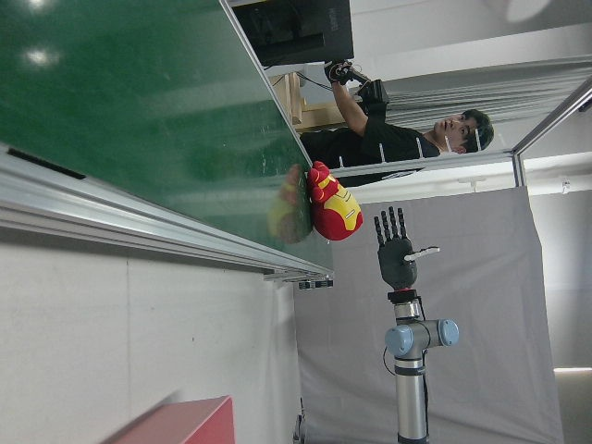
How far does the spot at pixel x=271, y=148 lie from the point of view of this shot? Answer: Close to 68.6 cm.
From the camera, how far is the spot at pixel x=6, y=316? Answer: Maybe 39.4 cm.
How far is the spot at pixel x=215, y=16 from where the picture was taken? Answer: Roughly 46.2 cm.
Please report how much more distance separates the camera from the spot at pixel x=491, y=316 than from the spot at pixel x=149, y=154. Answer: Roughly 134.7 cm farther from the camera.
